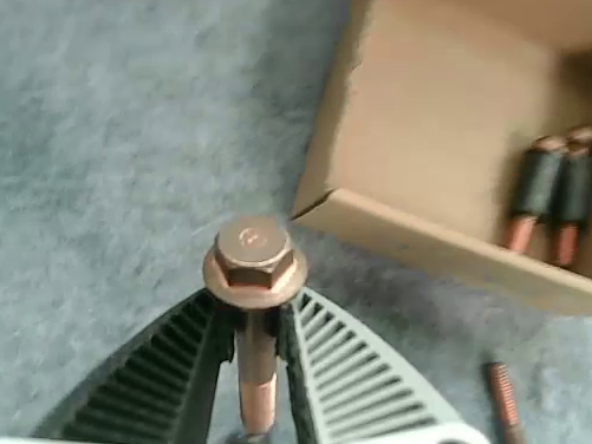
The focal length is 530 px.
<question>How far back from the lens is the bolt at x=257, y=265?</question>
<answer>~4.0 inches</answer>
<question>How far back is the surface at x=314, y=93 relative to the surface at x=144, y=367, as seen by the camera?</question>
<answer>~6.9 inches</answer>
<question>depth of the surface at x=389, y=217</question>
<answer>~8.0 inches</answer>
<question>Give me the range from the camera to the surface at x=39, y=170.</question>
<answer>~8.8 inches</answer>
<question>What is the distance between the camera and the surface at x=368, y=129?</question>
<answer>~10.7 inches</answer>
